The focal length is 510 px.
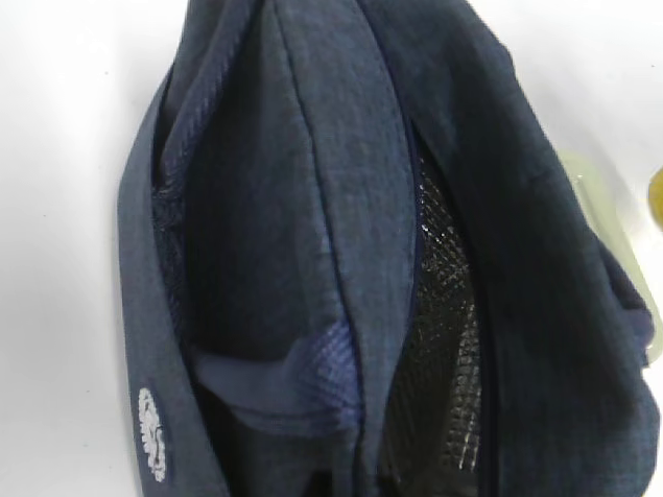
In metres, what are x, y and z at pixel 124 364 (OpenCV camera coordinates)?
(-0.108, 0.061, 0.273)

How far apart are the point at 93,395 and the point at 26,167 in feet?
0.449

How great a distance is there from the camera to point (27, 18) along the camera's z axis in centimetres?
33.5

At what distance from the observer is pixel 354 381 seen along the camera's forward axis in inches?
4.57

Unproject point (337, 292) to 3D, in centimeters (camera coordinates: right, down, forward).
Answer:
(0.1, 1.0, 12.2)

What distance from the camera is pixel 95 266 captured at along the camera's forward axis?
28.8 cm

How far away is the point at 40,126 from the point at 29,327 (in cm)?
12.3

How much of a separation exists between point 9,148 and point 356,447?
284 millimetres

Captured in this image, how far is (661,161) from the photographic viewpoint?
0.486m

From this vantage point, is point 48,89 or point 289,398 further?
point 48,89

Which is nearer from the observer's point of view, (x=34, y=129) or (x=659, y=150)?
(x=34, y=129)

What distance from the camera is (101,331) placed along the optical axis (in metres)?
0.276

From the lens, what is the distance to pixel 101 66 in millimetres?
338

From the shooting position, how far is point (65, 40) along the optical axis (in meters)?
0.337

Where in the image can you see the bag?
(312, 207)

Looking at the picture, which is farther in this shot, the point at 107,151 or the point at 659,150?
the point at 659,150

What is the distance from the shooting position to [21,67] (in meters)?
0.320

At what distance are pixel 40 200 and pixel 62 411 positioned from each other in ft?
0.385
